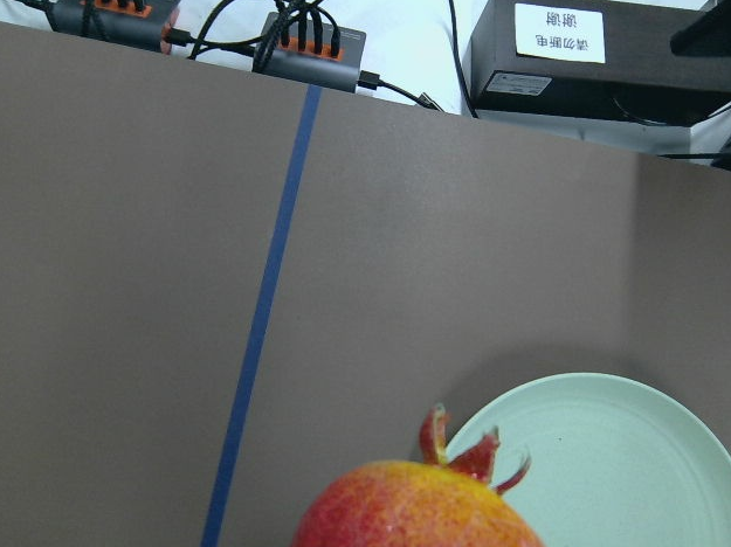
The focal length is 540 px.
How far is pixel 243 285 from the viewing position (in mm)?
368

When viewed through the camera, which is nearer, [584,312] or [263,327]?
[263,327]

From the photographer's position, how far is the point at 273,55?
47.8 centimetres

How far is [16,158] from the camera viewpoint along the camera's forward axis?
36.8cm

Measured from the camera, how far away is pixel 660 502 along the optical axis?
36.4cm

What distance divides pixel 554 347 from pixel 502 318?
0.043 m

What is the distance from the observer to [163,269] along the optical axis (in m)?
0.365

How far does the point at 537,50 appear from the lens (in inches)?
18.29

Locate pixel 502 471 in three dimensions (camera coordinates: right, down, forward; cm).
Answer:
(9.0, 13.1, 35.6)

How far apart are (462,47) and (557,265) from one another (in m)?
0.260

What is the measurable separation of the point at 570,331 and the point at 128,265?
310 millimetres

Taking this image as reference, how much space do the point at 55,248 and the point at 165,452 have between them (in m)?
0.154

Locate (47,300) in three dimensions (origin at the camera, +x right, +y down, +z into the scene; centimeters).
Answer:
(-20.8, 1.8, 35.3)

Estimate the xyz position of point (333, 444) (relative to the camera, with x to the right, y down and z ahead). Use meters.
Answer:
(-0.021, 0.113, 0.356)

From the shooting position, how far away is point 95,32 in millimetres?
444

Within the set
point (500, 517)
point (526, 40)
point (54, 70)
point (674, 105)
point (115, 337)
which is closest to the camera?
point (500, 517)

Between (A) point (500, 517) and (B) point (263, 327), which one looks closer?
(A) point (500, 517)

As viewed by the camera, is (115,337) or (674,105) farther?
(674,105)

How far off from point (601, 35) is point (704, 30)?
4.02 inches

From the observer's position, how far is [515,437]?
1.182ft

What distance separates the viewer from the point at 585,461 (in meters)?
0.364

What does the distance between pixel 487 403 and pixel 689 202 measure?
22.4cm

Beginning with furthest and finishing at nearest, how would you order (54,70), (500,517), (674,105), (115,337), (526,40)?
(674,105)
(526,40)
(54,70)
(115,337)
(500,517)
